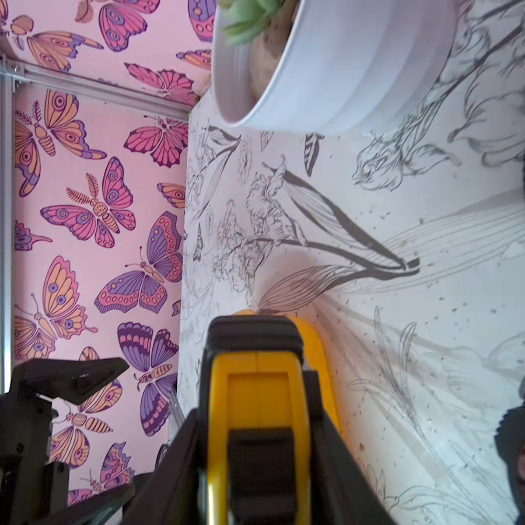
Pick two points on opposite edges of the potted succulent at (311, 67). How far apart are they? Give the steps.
True span ≈ 15.1 cm
Edges: (212, 67), (441, 67)
Span in pixels = 441 − 212 = 229 px
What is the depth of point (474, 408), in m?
0.163
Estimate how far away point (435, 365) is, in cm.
18.3
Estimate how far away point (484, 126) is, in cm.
16.2
